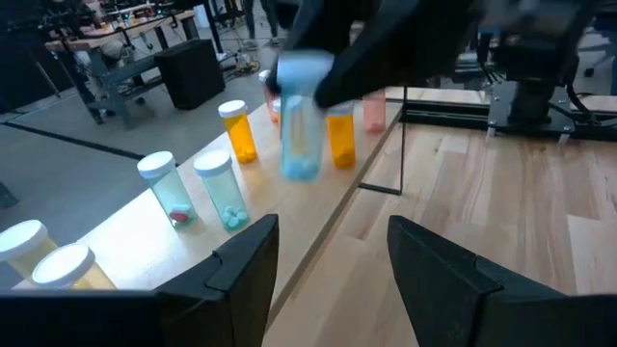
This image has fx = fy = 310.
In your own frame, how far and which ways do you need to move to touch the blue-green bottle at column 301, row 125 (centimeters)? Left: 1.4 cm, up: 2.9 cm and forward: 3.9 cm.
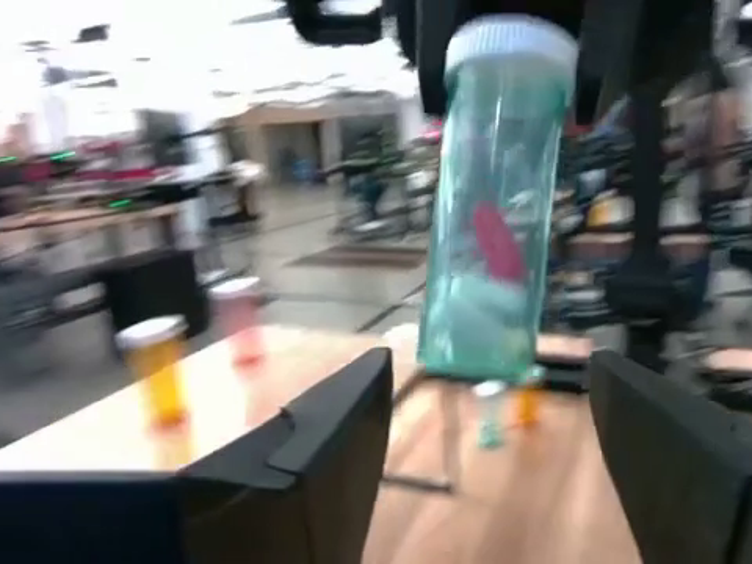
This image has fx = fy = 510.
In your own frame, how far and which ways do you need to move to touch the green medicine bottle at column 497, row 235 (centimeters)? Left: 0.1 cm, up: 3.0 cm and forward: 0.5 cm.
